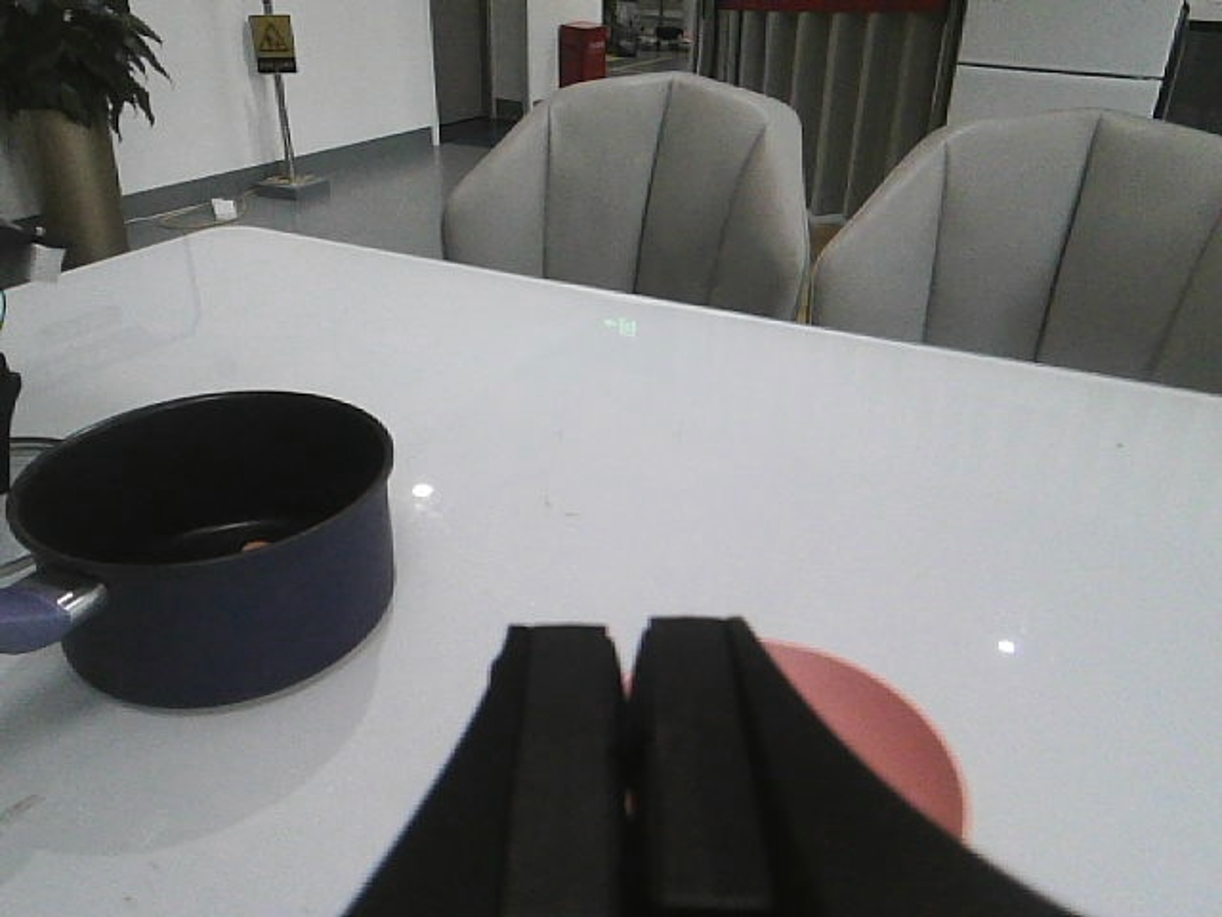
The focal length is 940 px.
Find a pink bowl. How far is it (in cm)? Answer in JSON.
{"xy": [898, 736], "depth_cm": 36.1}
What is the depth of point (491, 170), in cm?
122.5
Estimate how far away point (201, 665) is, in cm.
41.3
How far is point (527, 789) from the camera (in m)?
0.085
